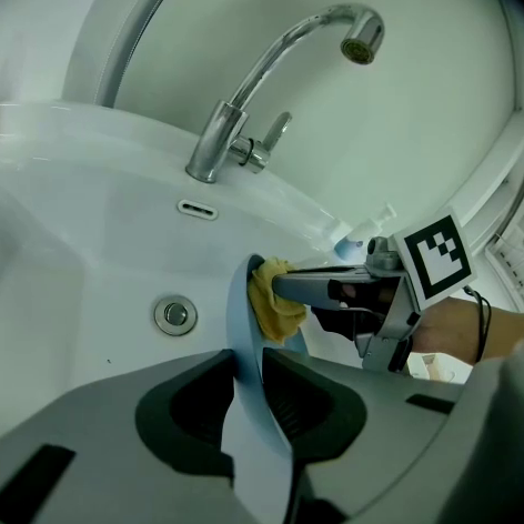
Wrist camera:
Q: In the real world, how wide is the drain seen at (x=174, y=312), in centimetres?
A: 6.2 centimetres
Q: Say which is nearer to the lens: the yellow cloth or the drain seen at (x=174, y=312).
A: the yellow cloth
